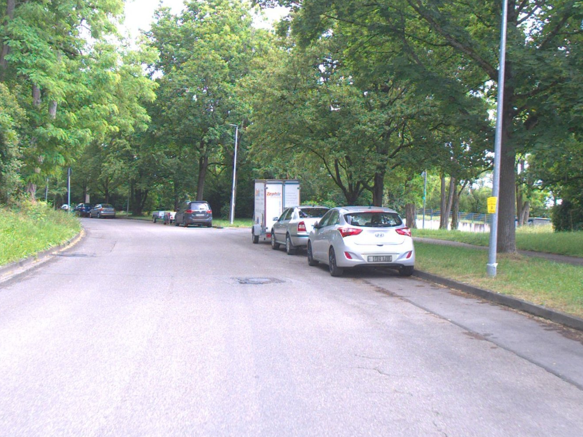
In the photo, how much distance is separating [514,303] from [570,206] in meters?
32.0

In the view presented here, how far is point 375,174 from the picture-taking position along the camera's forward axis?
28.8 meters

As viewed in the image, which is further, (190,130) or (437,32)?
(190,130)

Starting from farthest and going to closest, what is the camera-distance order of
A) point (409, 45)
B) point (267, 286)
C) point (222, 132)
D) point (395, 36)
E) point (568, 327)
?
point (222, 132), point (409, 45), point (395, 36), point (267, 286), point (568, 327)

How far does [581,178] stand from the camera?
37875 millimetres

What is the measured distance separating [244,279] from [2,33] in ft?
50.7

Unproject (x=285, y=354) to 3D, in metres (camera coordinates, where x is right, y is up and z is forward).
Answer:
(-0.06, -1.34, 7.40)

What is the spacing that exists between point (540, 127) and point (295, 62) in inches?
427

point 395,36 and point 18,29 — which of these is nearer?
point 395,36

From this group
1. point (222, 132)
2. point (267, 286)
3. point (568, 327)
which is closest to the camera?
point (568, 327)

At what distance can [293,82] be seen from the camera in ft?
87.7

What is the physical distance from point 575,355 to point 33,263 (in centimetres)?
1284

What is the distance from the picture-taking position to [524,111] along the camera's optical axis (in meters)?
17.1

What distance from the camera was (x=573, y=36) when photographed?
15555 mm

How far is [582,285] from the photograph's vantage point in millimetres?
11256

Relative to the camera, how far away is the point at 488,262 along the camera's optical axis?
51.8 ft

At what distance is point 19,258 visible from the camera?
15.6 meters

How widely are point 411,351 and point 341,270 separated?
24.9ft

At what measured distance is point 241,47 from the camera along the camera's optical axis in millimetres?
48092

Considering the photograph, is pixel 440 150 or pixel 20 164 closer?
pixel 20 164

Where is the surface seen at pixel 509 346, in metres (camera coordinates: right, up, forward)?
(2.43, -1.36, 7.96)

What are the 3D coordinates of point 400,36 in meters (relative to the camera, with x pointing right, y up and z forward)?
(2.88, 4.62, 18.78)

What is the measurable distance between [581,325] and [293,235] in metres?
13.1
